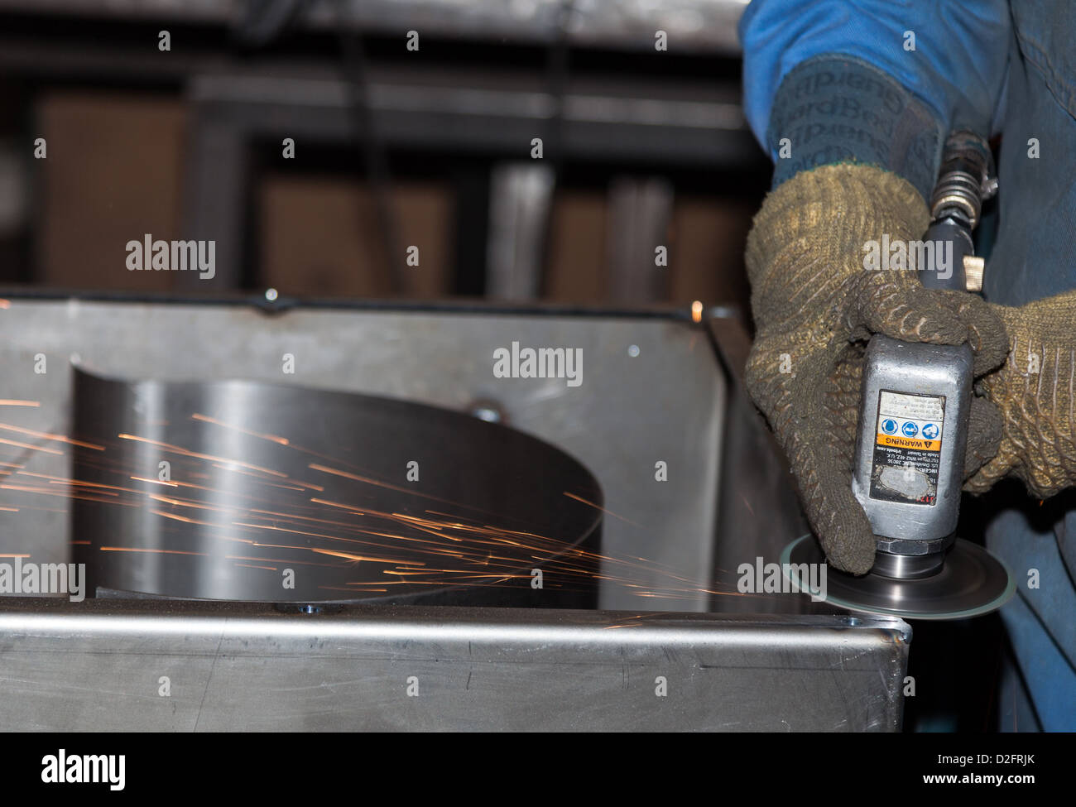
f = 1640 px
The tan knitted glove at 838,333 measures thirteen centimetres across.
The maximum extent of the curved metal sheet at 322,499 is roughly thirty-three centimetres.
From one end to the other, the grinder disc at 913,598 is roughly twelve centimetres.
